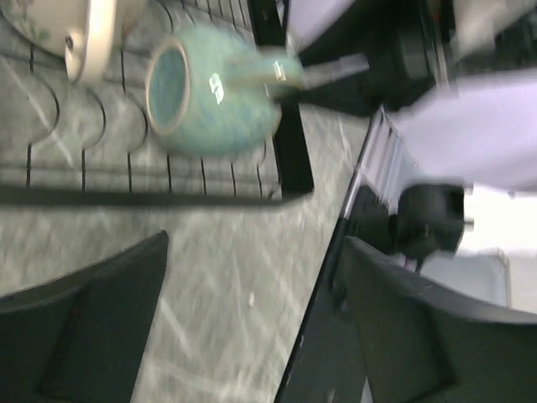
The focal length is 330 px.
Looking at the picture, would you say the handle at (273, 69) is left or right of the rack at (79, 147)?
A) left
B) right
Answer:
B)
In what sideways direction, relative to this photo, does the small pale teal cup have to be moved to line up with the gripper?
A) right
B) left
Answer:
A)
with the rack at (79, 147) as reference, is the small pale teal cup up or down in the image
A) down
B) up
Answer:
B)
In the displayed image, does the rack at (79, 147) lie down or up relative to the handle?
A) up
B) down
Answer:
B)
